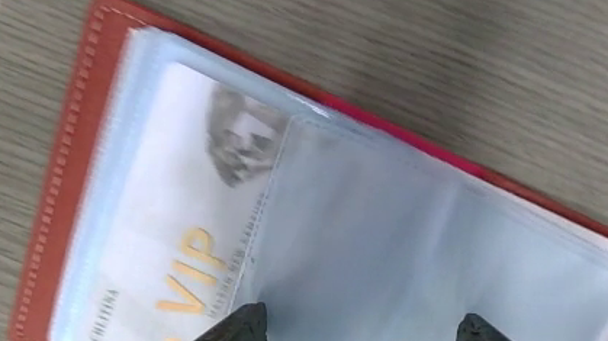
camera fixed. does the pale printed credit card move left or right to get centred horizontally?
right
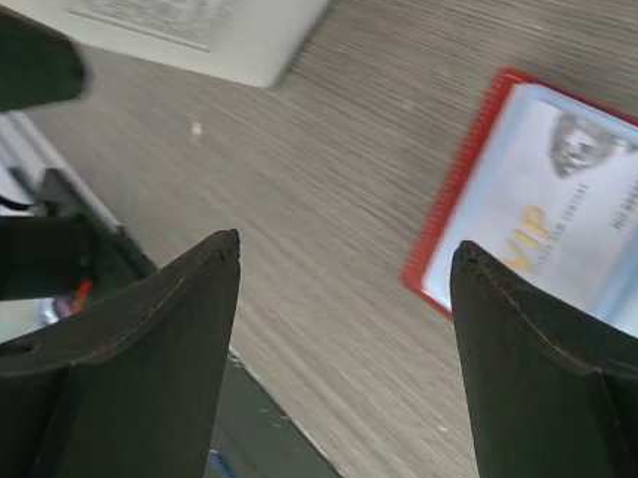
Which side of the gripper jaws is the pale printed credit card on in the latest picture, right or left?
right
